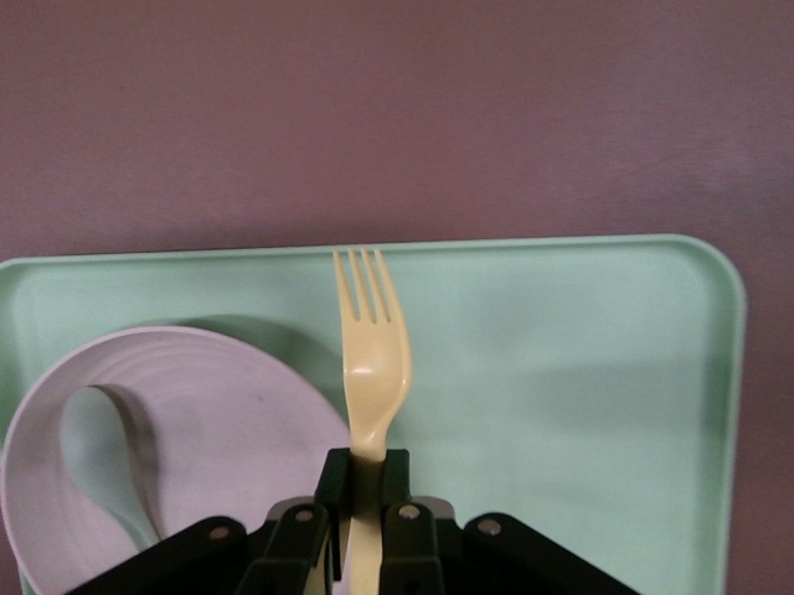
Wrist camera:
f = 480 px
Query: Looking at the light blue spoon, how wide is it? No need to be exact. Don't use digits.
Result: Thirty millimetres
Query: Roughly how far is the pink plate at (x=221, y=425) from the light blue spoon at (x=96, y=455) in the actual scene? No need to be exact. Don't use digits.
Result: Sixty-two millimetres
